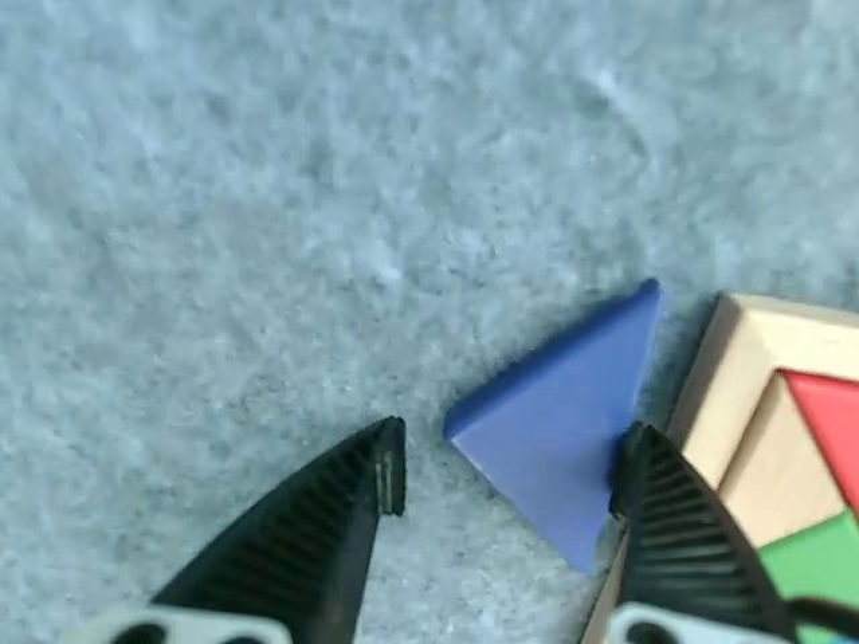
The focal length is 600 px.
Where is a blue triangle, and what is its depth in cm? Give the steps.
Position in the image: (564, 417)
Edge pixels: (478, 388), (626, 428)
Size in the image = √((626 - 478)² + (428 - 388)²) = 153 px
Real size ≈ 3.0 cm
Depth = focal length × real size / size in the image = 600 × 3.0 / 153 = 11.8 cm
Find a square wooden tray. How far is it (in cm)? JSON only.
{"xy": [732, 342], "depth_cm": 10.8}
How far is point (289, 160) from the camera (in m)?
0.104
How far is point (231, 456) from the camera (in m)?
0.131
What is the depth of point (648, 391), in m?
0.123
